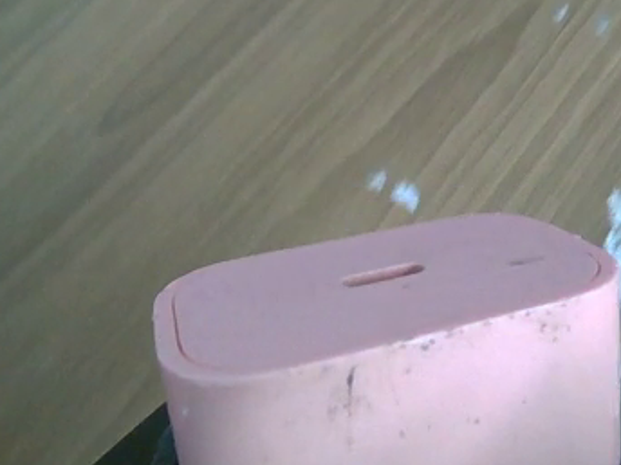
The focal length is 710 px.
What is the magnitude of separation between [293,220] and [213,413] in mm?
162

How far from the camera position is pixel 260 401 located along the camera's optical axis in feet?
0.216

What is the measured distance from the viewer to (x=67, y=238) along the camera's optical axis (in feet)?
0.765

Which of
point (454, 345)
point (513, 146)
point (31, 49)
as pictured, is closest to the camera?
point (454, 345)

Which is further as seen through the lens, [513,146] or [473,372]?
[513,146]

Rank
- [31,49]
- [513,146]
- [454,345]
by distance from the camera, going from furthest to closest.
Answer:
1. [31,49]
2. [513,146]
3. [454,345]

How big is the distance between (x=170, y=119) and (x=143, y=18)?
0.126 feet

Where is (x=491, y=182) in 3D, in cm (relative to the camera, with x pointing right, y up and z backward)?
(5.8, 1.6, -22.2)

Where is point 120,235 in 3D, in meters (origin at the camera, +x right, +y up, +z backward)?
(-0.059, 0.000, -0.232)

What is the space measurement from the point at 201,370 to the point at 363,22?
19.0cm

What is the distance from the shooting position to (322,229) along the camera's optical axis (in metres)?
0.225

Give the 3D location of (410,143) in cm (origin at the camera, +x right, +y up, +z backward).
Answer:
(3.3, 2.9, -22.7)

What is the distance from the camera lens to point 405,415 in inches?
2.71

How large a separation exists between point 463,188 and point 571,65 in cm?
5.7

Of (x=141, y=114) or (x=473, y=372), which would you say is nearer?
(x=473, y=372)

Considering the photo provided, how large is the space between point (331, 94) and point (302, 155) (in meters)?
0.023

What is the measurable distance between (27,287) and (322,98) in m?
0.108

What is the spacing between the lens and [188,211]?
23.1 centimetres

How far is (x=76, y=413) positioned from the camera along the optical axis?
0.733 feet

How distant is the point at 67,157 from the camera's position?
0.238 m

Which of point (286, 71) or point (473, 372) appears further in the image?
point (286, 71)

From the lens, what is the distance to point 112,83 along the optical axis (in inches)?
9.49

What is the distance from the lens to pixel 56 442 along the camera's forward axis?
0.730 ft
